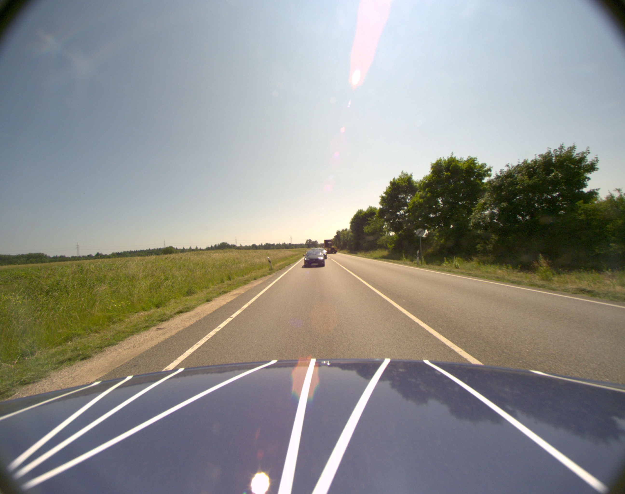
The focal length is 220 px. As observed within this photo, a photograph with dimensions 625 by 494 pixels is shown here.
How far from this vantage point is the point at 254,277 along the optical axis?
12.9 metres

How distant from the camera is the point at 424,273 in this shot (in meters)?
12.4

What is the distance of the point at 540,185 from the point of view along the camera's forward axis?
12.1 metres

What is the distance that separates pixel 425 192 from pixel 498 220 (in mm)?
8685

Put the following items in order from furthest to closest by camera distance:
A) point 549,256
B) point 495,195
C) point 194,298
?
point 495,195 > point 549,256 > point 194,298

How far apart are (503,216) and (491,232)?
1540 mm

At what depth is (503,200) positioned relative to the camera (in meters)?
13.7

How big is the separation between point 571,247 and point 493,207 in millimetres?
5490

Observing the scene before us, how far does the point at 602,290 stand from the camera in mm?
6892

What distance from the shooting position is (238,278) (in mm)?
13386

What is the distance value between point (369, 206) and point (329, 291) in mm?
45627

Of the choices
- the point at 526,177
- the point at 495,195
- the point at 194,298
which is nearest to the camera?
the point at 194,298

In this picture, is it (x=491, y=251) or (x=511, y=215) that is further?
(x=491, y=251)

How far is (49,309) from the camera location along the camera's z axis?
561cm

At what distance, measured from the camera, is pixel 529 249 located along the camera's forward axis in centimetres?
1242

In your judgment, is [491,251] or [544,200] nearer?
[544,200]

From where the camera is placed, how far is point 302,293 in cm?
809

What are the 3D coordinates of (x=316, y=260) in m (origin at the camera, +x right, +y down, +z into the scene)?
(0.24, 0.88, 17.77)

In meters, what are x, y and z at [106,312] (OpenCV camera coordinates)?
(-5.41, 1.66, 5.74)

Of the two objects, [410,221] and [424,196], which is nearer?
[424,196]

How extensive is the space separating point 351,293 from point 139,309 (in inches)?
264

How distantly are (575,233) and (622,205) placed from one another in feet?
6.17

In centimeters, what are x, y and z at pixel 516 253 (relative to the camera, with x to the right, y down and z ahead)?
(1249, 23, 1354)
